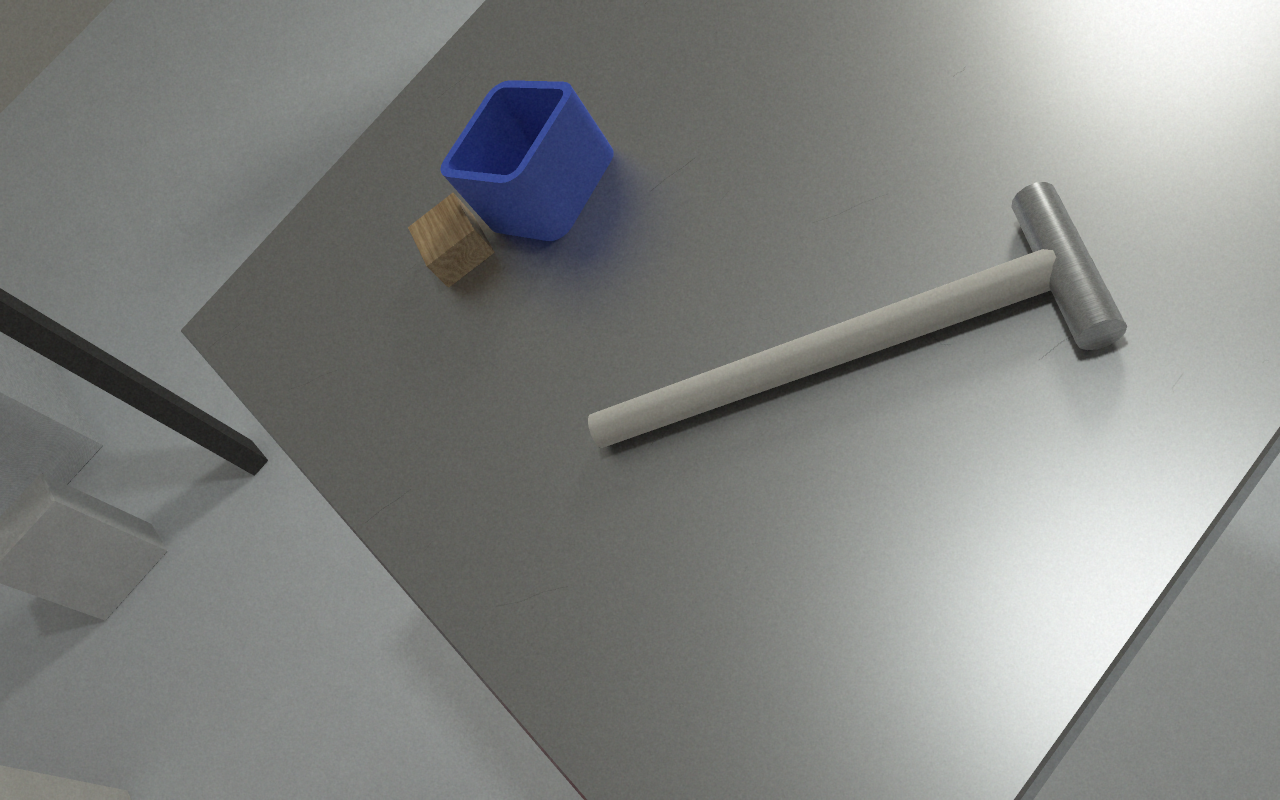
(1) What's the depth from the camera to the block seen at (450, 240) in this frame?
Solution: 79.4 cm
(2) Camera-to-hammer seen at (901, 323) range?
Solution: 56.6 cm
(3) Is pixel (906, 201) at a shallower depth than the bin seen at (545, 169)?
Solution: yes
